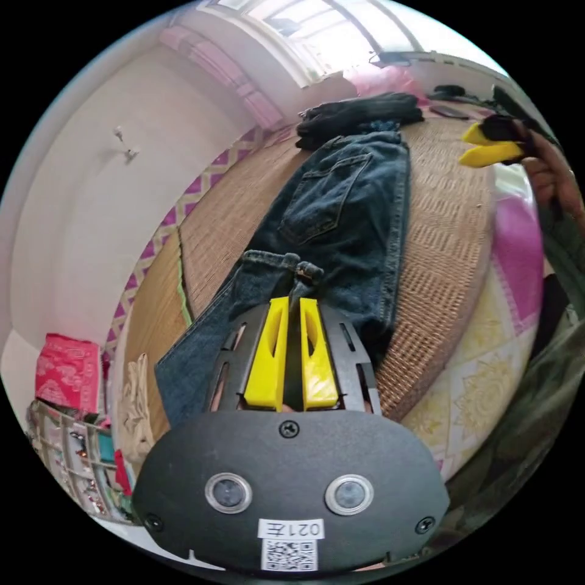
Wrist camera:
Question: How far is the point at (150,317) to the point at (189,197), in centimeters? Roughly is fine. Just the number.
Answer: 210

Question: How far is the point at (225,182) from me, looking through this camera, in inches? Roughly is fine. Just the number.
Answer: 66

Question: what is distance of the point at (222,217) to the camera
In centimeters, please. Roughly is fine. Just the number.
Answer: 98

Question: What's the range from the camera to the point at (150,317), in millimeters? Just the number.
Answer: 997

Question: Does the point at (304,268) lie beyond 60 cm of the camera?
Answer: no

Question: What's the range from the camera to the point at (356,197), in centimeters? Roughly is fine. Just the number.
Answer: 32

